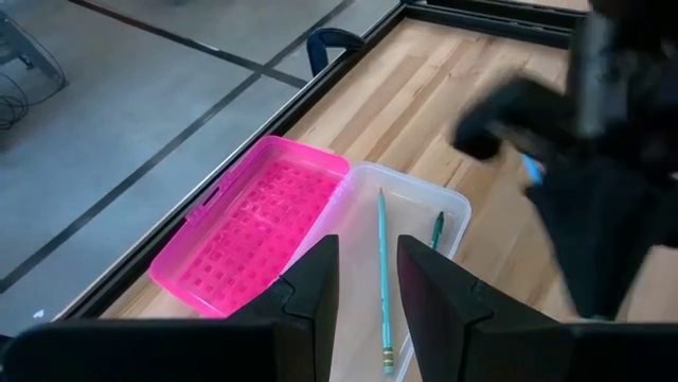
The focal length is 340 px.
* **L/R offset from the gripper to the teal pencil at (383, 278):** right: 3 cm
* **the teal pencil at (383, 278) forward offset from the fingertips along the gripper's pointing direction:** 19 cm
